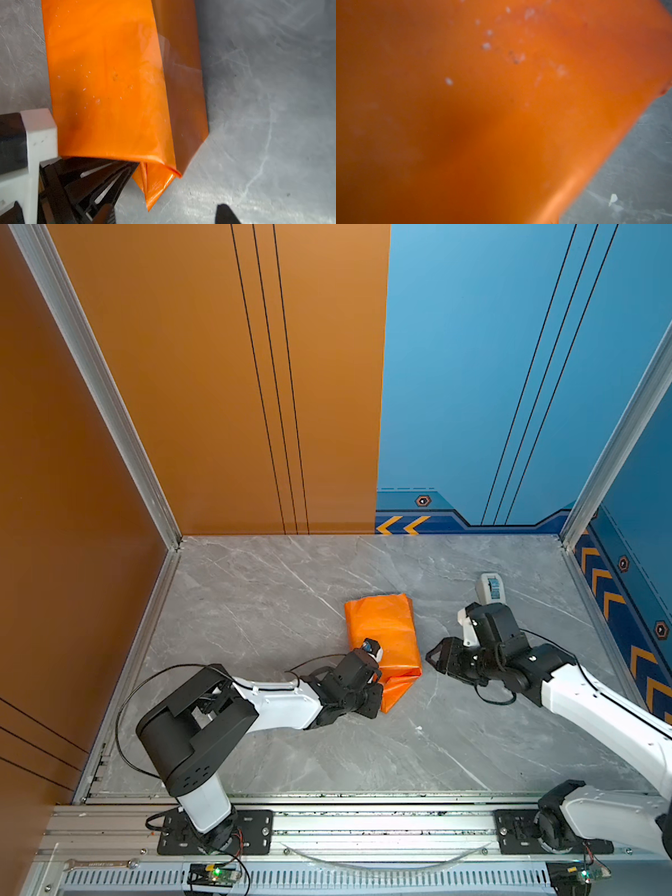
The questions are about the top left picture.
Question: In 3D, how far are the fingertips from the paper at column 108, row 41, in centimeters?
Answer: 12.1

